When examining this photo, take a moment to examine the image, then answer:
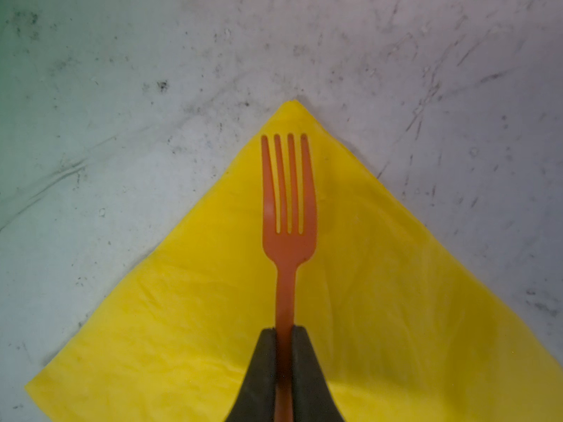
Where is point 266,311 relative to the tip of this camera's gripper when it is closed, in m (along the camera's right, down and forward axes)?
(-0.006, -0.003, 0.019)

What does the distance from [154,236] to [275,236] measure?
0.069 m

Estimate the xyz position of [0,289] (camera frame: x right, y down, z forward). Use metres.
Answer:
(-0.164, 0.043, 0.138)

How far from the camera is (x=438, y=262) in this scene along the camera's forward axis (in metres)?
0.104

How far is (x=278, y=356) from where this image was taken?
0.090 meters

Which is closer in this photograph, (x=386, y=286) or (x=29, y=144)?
(x=386, y=286)

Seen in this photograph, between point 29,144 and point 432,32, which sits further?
point 29,144

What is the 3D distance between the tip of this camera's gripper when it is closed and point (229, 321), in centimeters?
3.2

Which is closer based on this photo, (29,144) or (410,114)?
(410,114)

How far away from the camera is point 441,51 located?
0.107m

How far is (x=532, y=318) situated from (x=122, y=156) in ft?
0.685

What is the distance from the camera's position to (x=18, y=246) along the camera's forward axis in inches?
5.38

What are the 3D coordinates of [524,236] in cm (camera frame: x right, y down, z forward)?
(10.5, 1.0, 10.3)

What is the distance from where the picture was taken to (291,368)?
0.079 m

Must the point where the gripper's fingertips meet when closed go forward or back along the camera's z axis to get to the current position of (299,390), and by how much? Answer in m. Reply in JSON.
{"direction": "back", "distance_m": 0.031}

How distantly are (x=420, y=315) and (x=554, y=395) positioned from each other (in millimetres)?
57

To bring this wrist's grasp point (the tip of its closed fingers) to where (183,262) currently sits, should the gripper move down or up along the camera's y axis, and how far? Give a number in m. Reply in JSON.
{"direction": "up", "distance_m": 0.024}

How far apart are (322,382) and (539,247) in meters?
0.110

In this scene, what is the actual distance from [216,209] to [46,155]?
0.108m

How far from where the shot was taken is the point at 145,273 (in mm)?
119

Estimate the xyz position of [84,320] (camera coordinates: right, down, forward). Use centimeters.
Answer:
(-10.9, 5.6, 13.1)

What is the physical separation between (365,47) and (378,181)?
0.200 feet

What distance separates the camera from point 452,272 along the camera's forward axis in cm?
10.3

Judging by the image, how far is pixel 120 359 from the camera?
122 millimetres

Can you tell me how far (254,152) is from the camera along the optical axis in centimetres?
11.6
